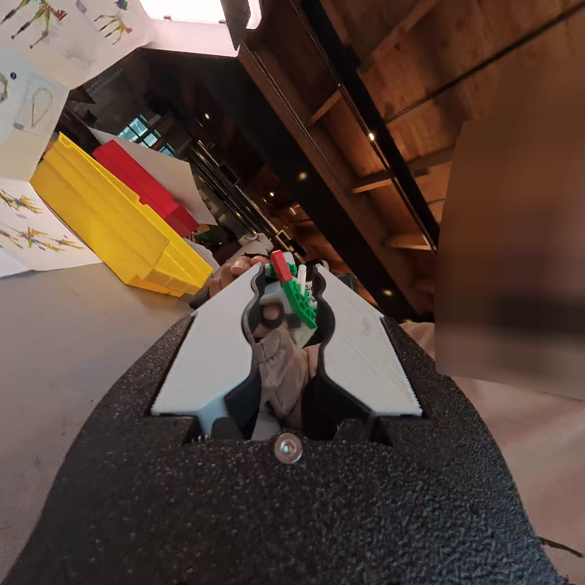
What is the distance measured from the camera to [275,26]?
10.316ft

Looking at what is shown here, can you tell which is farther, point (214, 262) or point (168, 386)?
point (214, 262)

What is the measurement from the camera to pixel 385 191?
4.053 metres

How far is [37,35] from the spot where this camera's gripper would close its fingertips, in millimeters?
385

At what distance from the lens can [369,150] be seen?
3.620 m

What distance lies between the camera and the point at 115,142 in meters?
0.729

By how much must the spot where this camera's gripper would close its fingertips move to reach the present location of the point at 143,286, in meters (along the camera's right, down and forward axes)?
(-0.262, 0.005, 0.278)

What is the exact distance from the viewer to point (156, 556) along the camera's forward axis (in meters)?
0.039

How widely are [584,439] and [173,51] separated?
813mm

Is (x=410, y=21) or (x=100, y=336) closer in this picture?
(x=100, y=336)

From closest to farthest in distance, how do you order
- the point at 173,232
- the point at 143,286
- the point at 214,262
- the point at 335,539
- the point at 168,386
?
the point at 335,539, the point at 168,386, the point at 143,286, the point at 173,232, the point at 214,262

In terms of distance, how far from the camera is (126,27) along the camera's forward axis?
0.308 meters

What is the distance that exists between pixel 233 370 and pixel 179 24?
707mm

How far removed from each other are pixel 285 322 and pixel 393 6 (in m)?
3.340

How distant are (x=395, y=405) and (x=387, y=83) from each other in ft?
12.071

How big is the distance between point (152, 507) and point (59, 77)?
489 mm

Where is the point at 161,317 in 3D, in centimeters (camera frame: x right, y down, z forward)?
(-21.8, 4.1, 41.0)

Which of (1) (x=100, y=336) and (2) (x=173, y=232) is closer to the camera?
(1) (x=100, y=336)

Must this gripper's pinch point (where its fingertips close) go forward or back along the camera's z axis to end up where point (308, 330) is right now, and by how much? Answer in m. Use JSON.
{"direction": "forward", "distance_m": 0.335}

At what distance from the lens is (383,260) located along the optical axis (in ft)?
15.928

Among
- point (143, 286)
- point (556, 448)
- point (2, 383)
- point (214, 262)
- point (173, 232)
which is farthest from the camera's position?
point (214, 262)

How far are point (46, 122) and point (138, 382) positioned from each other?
1.520ft

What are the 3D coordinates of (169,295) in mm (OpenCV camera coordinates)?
(-265, 7, 527)

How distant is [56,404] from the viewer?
6.22 inches

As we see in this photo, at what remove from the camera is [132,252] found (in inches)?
15.56

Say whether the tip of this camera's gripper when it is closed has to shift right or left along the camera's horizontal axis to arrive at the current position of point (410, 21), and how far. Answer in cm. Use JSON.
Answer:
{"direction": "right", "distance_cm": 94.6}

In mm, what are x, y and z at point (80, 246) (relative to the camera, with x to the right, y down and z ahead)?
(-328, -71, 379)
